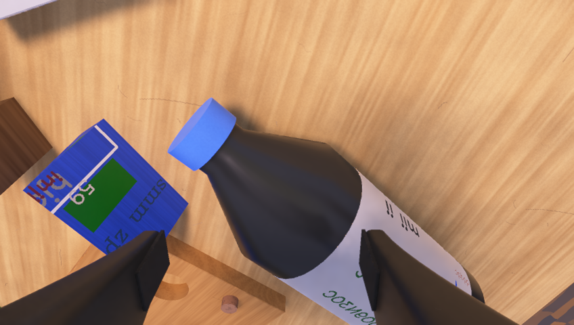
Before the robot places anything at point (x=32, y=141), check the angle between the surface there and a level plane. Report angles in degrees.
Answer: 90
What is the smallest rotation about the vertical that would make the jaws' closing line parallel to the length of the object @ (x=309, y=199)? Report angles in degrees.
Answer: 45
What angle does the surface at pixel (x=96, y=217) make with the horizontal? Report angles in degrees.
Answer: 70
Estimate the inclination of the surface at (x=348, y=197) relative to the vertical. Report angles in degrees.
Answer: 28
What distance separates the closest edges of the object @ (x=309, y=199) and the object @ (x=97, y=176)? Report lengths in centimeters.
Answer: 4
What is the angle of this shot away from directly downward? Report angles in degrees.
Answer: 34
